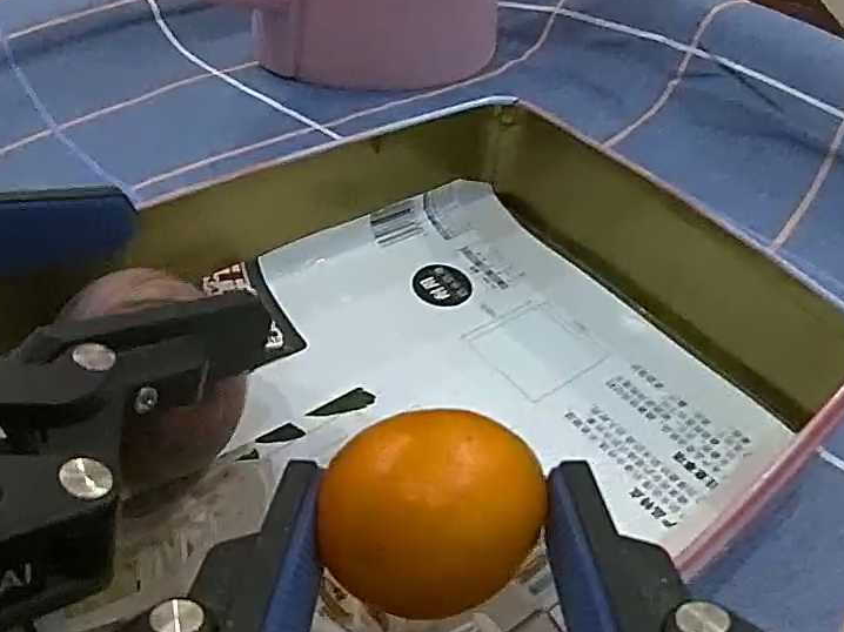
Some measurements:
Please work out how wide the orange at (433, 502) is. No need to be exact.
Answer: About 33 millimeters.
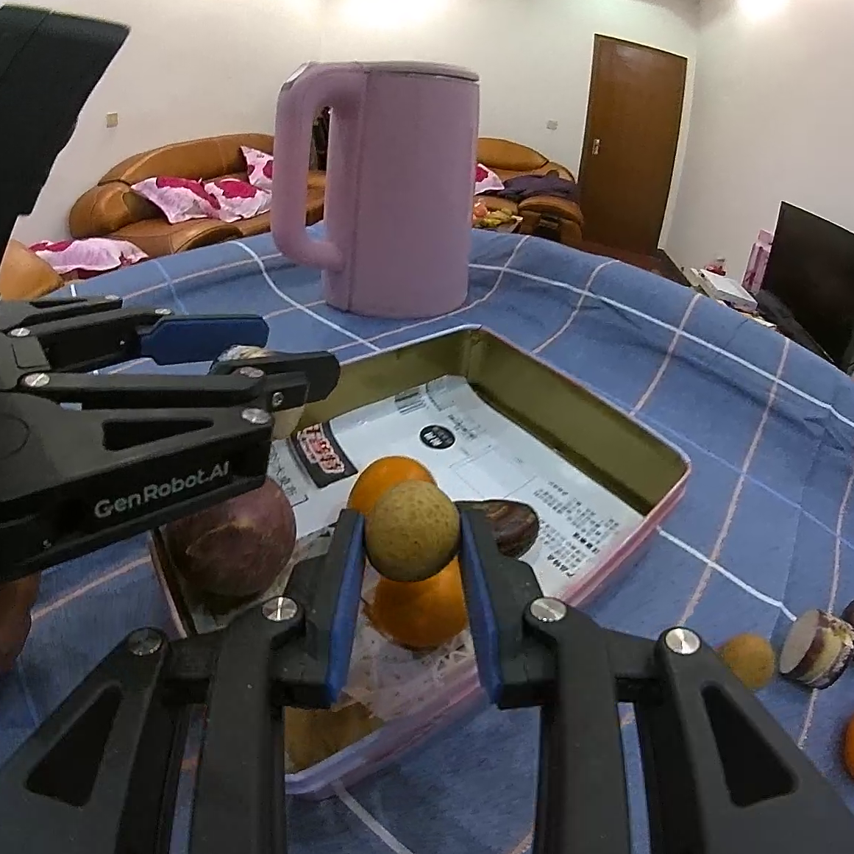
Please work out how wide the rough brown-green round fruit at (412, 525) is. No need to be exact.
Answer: About 24 millimeters.
